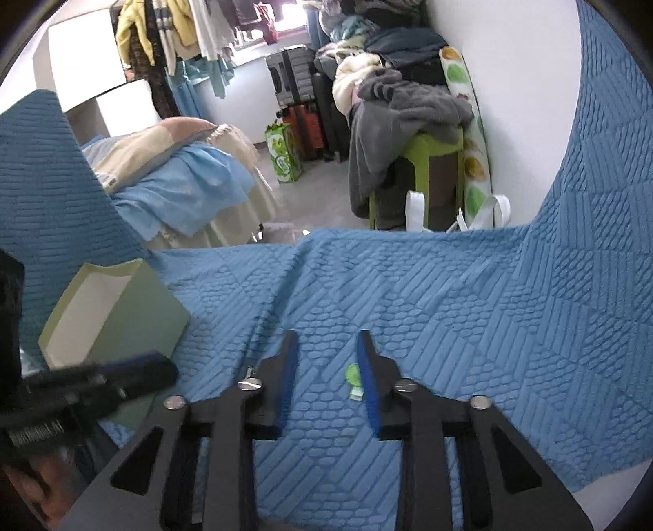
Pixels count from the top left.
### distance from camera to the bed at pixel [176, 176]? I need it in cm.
52.6 centimetres

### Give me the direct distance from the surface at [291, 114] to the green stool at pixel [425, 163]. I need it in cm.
119.9 centimetres

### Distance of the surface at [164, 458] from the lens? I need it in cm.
4.1 centimetres

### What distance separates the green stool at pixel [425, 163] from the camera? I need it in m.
0.575 metres

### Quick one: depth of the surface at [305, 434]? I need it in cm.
18.4 centimetres

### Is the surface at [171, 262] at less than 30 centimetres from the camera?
No

